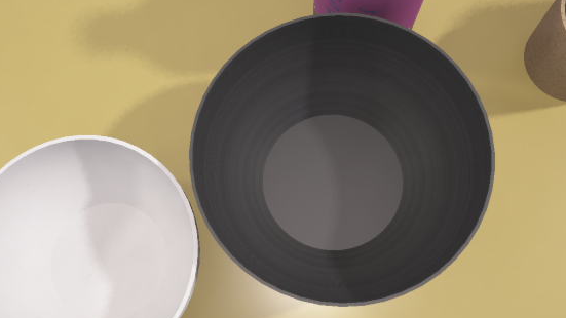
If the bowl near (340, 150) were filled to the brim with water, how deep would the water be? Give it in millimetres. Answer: 70 millimetres
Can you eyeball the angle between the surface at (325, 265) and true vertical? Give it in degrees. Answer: 41 deg
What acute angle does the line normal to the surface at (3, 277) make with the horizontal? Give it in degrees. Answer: 30 deg
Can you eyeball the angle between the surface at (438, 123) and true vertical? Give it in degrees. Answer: 28 deg
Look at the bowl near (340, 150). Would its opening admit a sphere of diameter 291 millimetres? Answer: no
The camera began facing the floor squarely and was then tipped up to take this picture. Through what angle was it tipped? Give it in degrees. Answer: 15 deg
